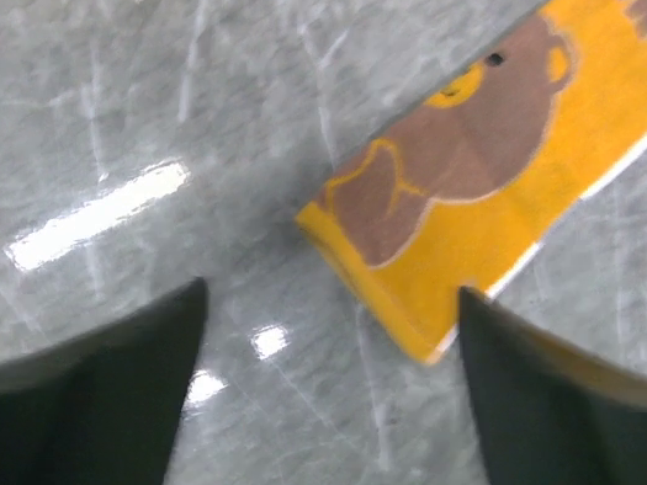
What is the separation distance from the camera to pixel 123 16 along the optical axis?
0.829 ft

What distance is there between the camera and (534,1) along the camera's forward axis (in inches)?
12.21

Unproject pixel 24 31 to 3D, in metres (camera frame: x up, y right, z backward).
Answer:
(0.104, -0.147, -0.243)

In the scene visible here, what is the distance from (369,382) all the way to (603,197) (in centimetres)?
21.3

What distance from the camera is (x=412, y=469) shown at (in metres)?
0.31

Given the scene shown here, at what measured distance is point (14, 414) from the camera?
68mm

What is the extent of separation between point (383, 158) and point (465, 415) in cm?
18.0

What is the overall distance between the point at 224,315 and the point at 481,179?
17.8 cm

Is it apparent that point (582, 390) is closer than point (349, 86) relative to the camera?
Yes

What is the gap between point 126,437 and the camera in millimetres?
101

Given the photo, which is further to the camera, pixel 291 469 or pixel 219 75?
pixel 291 469

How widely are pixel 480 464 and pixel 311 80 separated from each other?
27.5 cm

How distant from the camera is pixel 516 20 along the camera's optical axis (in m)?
0.31

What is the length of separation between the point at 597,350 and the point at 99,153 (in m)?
0.35

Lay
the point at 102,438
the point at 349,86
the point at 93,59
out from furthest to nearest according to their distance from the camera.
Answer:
the point at 349,86, the point at 93,59, the point at 102,438

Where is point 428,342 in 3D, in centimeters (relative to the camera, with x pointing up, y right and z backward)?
(-6.2, 6.4, -29.4)

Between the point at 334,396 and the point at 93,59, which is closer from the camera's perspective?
the point at 93,59

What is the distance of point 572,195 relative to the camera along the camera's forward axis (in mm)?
318

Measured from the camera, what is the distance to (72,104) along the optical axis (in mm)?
250

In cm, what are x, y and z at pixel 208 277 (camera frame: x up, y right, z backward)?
(-1.9, -6.3, -27.2)

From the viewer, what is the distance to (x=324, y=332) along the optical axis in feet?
0.96

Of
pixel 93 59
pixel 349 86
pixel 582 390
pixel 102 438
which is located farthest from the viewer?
pixel 349 86

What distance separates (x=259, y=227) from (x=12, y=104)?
13.6 cm
